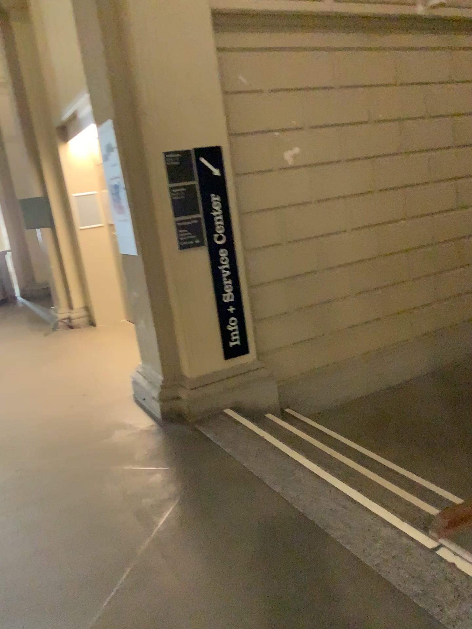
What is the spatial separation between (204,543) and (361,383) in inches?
106

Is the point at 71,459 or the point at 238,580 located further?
the point at 71,459

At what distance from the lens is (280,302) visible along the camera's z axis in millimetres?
4168

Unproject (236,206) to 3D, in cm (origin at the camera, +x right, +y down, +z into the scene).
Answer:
(1, -75, 387)

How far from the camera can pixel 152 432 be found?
3.51 m

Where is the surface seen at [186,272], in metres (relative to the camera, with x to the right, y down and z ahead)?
(-0.33, -0.24, 3.60)

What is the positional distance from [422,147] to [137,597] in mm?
4280

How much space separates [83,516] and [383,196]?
11.4 feet

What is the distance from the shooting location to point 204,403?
368cm

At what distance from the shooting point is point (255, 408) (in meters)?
3.82

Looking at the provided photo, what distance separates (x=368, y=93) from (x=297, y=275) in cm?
164

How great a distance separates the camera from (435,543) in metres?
2.10

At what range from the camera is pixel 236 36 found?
370 centimetres

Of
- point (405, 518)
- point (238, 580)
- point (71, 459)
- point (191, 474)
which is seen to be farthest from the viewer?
point (71, 459)

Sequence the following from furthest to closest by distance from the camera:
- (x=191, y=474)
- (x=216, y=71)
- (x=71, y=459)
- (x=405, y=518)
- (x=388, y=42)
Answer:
(x=388, y=42) > (x=216, y=71) > (x=71, y=459) > (x=191, y=474) > (x=405, y=518)

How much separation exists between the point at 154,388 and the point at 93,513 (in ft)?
4.30

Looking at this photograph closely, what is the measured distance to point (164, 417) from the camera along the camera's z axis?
370 centimetres

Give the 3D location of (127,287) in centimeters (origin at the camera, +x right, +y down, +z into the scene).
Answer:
(-80, -15, 391)

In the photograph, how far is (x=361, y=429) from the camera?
3.93 meters

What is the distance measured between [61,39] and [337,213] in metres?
2.47

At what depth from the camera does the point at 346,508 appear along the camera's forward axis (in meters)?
2.39

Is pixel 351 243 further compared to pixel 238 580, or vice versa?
pixel 351 243

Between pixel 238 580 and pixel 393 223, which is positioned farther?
pixel 393 223
